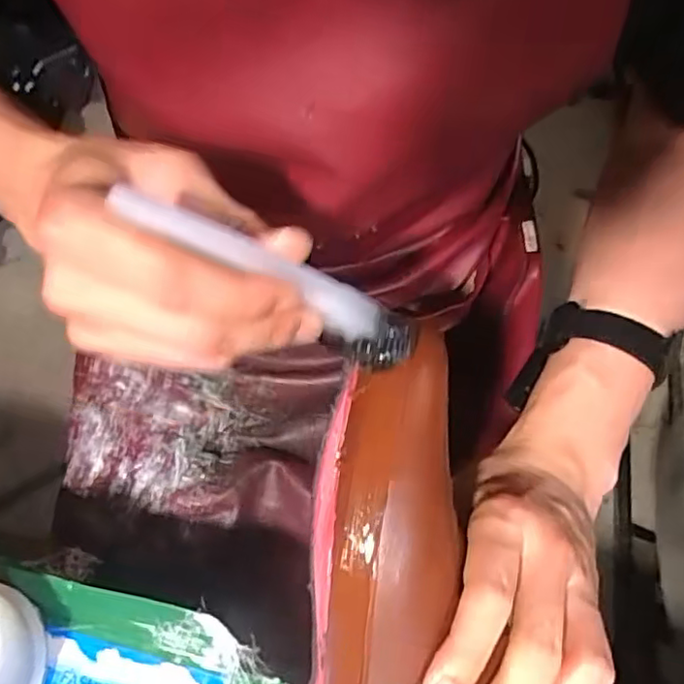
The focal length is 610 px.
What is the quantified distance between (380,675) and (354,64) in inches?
10.16

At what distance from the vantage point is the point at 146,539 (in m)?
0.484

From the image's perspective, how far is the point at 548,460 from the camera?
345 mm

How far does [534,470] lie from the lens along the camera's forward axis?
1.105 feet

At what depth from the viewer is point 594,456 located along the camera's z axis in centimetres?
35.2

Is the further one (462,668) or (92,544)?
(92,544)

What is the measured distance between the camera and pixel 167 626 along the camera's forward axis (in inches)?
13.24

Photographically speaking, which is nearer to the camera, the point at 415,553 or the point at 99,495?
the point at 415,553

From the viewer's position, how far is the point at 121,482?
499mm

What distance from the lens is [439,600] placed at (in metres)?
0.256

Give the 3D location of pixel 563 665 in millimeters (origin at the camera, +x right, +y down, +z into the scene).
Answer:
(91, 133, 252)

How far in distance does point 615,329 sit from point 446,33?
0.684 feet

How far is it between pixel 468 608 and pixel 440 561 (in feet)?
0.070

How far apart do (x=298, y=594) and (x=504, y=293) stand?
309mm

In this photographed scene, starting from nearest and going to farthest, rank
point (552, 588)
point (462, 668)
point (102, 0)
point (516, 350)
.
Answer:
point (462, 668) < point (552, 588) < point (102, 0) < point (516, 350)

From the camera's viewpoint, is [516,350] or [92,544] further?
[516,350]

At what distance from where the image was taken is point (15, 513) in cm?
109.9

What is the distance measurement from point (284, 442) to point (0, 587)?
0.245 m

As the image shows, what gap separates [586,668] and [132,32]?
36.7 cm

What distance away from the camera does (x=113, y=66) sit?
0.339 meters

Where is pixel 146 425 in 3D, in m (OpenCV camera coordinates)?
(-0.165, 0.071, 0.504)

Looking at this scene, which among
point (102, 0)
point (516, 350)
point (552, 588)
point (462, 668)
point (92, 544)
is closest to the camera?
point (462, 668)

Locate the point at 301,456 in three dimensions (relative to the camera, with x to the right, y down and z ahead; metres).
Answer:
(-0.035, 0.099, 0.519)
